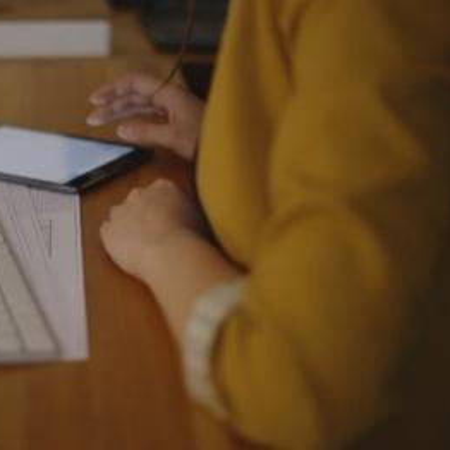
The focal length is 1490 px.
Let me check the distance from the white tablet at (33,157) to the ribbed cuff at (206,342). About 39.8 centimeters, straight-line.
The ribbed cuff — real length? Somewhere around 8.1 centimeters.
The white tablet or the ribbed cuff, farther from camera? the white tablet
